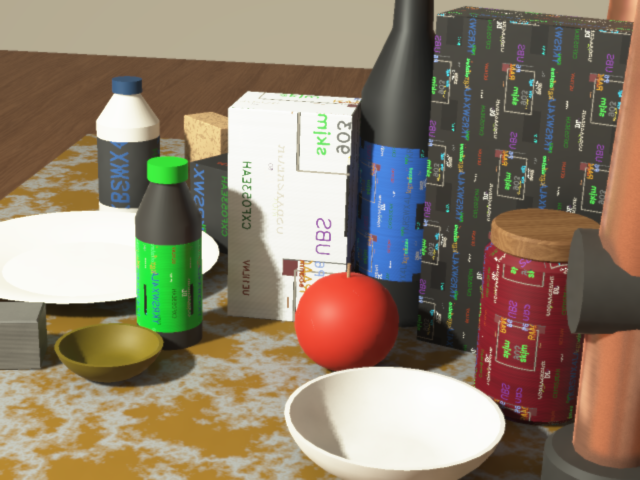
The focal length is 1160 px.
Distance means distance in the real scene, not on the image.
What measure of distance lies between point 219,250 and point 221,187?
63 mm

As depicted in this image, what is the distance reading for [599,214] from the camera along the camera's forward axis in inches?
32.26

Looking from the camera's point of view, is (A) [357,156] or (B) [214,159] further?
(B) [214,159]

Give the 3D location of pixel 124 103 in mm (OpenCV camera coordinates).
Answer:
(-195, -136, 1153)

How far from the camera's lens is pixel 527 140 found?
83.0 cm

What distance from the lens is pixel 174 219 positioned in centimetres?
85.7

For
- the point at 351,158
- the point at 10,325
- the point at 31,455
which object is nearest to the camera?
the point at 31,455

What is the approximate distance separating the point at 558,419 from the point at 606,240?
0.195 meters

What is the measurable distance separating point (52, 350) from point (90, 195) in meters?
0.409

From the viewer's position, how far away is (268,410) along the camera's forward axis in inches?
31.42

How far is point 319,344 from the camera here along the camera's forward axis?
829mm

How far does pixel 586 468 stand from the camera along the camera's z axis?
0.667 meters

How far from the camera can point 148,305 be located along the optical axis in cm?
87.9

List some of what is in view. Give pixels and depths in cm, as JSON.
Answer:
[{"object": "bottle", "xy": [125, 146], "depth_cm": 115.3}]

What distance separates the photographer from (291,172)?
90.6 centimetres

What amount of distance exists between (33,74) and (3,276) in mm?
4274

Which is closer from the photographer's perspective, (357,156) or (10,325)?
(10,325)

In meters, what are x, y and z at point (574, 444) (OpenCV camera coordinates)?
(0.152, 0.122, 0.689)
